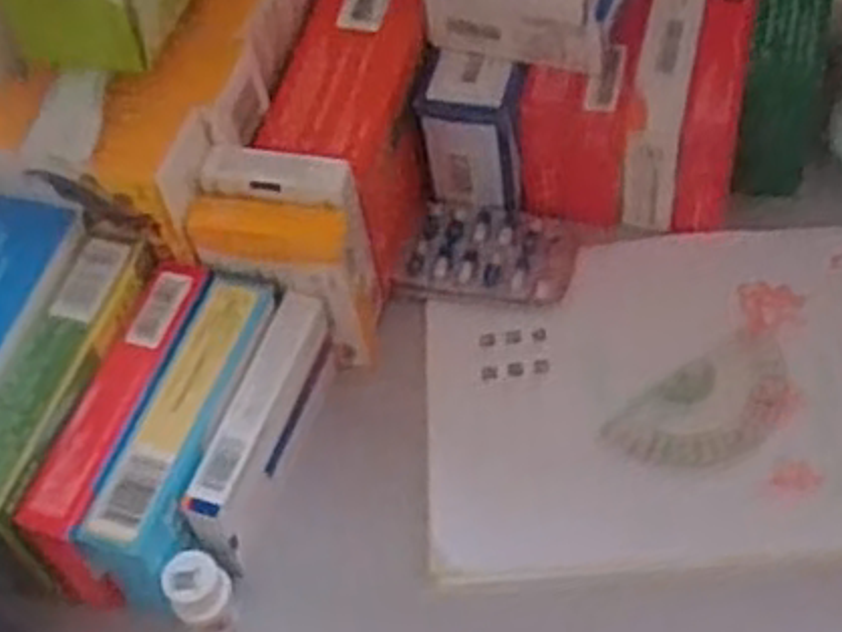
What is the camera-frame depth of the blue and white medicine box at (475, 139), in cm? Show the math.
Opposite edges: (468, 53), (468, 204)
Real size parallel to the image plane ~ 7.7 cm
Size in pixels = 204 - 53 = 151 px
Focal length ~ 1260 px
Distance from the camera = focal length * real size / size in pixels = 1260 * 7.7 / 151 = 64.3 cm
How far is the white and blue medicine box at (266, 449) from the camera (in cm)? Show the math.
Opposite edges: (325, 307), (207, 549)
Real size parallel to the image plane ~ 12.3 cm
Size in pixels = sqrt((325 - 207)**2 + (549 - 307)**2) = 269 px
Distance from the camera = focal length * real size / size in pixels = 1260 * 12.3 / 269 = 57.6 cm
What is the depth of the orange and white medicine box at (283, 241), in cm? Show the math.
Opposite edges: (199, 170), (382, 299)
Real size parallel to the image plane ~ 10.5 cm
Size in pixels = sqrt((382 - 199)**2 + (299 - 170)**2) = 224 px
Distance from the camera = focal length * real size / size in pixels = 1260 * 10.5 / 224 = 59.1 cm
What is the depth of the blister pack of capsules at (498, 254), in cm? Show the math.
Opposite edges: (408, 248), (573, 266)
Real size parallel to the image plane ~ 8.5 cm
Size in pixels = sqrt((573 - 408)**2 + (266 - 248)**2) = 166 px
Distance from the camera = focal length * real size / size in pixels = 1260 * 8.5 / 166 = 64.5 cm
